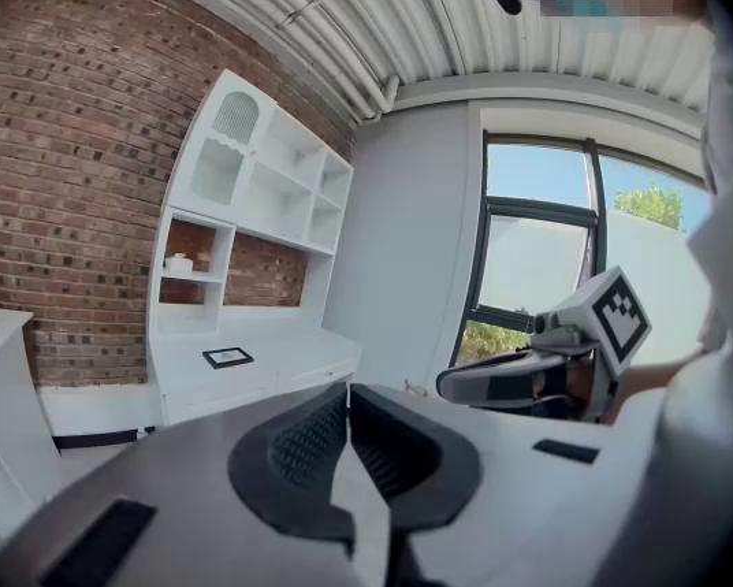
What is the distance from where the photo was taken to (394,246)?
1.489m

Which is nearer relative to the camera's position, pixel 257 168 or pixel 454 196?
pixel 257 168

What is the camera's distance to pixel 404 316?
1427mm

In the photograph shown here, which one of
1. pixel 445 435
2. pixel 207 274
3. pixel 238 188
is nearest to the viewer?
pixel 445 435

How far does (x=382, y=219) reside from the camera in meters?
1.544

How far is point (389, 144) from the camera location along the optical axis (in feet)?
5.094

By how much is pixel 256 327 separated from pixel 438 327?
44.07 inches

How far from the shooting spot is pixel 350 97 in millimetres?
1229

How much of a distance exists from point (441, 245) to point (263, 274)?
47.97 inches

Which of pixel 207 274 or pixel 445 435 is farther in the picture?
pixel 207 274

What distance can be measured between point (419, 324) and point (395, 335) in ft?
0.602

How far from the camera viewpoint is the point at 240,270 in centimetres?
112.9

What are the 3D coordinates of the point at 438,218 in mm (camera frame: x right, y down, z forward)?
(507, -519, 1358)

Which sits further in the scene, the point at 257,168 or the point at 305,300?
the point at 305,300

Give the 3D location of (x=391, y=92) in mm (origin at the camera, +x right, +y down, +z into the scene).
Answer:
(256, -1699, 1311)

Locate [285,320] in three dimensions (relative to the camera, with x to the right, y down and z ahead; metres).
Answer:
(-0.551, 0.191, 1.331)

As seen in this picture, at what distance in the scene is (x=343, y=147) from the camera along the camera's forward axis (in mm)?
1657

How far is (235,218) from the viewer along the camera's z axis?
75.0 centimetres

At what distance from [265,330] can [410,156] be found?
1.655 m

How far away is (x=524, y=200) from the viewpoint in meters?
1.297

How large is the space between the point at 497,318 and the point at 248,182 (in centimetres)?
176.5

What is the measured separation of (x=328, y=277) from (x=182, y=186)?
993mm

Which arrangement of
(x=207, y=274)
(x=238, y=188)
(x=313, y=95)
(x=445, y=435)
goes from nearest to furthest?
(x=445, y=435) < (x=238, y=188) < (x=207, y=274) < (x=313, y=95)
